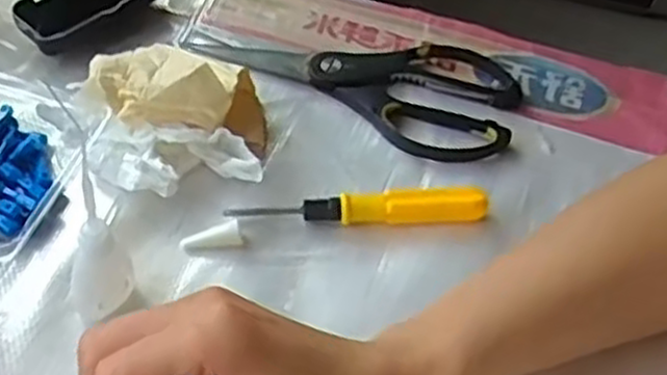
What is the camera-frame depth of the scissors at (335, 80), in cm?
53.3
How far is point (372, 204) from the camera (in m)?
0.441
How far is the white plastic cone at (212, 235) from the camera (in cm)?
43.7
